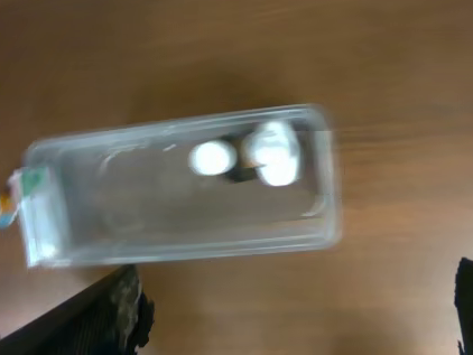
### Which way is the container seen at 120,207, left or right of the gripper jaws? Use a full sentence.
To grasp the container seen at 120,207, the jaws have to slide left.

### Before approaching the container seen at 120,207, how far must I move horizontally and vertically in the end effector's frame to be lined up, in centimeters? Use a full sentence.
It's 21.6 centimeters left and 19.0 centimeters down in the gripper's frame.

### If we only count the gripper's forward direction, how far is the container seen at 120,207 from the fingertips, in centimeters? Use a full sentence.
The remaining forward travel before the fingers are even with the container seen at 120,207 is 32.6 centimeters.

